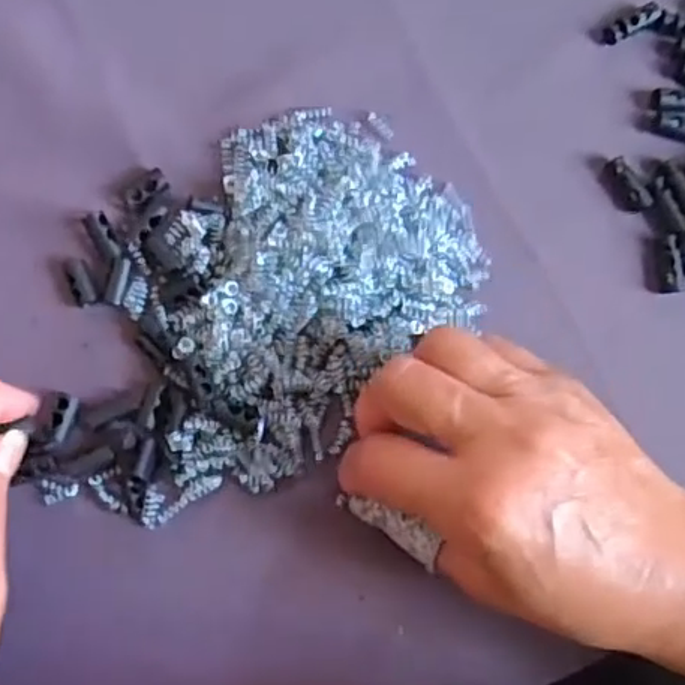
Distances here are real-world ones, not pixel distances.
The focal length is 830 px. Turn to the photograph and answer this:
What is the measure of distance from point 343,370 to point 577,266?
111 mm

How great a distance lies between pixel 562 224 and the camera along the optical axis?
35.6 centimetres

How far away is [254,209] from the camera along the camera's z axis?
1.059 ft

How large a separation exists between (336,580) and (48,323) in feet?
0.492

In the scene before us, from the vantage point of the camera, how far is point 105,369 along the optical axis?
0.319 metres

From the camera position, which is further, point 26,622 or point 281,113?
point 281,113

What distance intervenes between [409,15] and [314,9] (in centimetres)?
4.0

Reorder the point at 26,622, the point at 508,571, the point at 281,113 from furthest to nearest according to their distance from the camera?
the point at 281,113
the point at 26,622
the point at 508,571

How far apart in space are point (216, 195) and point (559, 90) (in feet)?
0.503

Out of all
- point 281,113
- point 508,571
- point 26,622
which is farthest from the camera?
point 281,113

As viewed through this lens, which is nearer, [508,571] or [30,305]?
[508,571]

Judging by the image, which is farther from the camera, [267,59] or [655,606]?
[267,59]

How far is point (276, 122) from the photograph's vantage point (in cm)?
33.8

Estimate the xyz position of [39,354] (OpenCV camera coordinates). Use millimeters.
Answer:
(-116, 5, 317)

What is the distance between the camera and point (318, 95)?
34.3cm

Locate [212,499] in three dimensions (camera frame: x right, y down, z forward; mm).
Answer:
(-50, 61, 320)

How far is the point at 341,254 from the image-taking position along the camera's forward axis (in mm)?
320

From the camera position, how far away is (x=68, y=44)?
33.4 centimetres

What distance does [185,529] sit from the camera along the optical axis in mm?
318

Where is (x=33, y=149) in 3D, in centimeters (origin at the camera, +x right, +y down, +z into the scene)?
(-12.1, -7.5, 32.8)

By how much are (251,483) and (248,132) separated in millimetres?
139

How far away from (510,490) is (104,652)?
16.7 centimetres

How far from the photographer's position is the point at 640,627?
265 millimetres
